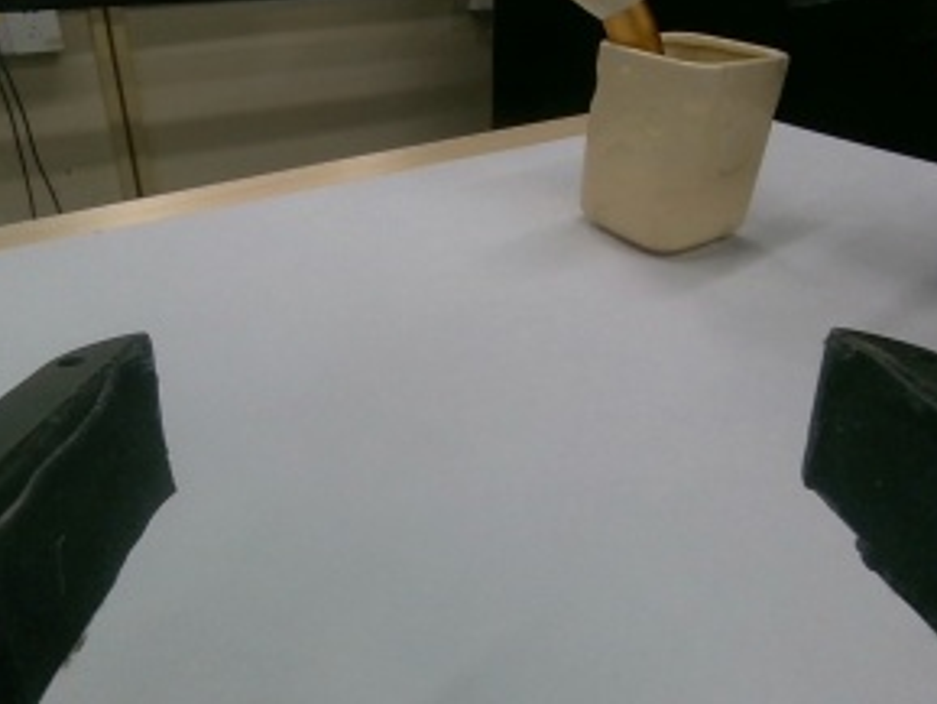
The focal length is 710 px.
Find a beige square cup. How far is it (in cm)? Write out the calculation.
Pixel: (685, 102)
Edges: (588, 124), (760, 159)
Apparent span = sqrt((760 - 588)^2 + (159 - 124)^2) = 176 px
Actual span: about 9.8 cm
Depth = focal length * actual span / apparent span = 710 * 9.8 / 176 = 39.5 cm
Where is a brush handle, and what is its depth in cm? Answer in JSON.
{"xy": [630, 30], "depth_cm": 38.4}
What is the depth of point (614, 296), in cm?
36.7
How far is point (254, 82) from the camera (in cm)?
156.7
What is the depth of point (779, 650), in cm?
19.6
